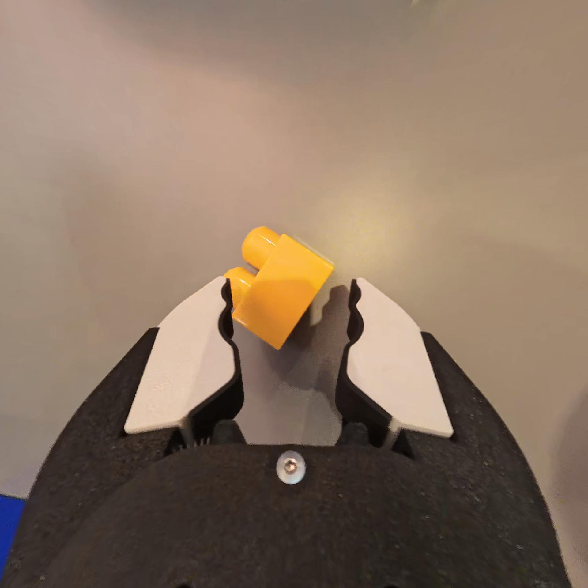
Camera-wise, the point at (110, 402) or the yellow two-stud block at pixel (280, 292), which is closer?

the point at (110, 402)

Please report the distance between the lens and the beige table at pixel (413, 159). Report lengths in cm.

16.6 cm

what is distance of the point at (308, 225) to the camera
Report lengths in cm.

17.8 cm

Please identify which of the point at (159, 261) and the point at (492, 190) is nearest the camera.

the point at (492, 190)

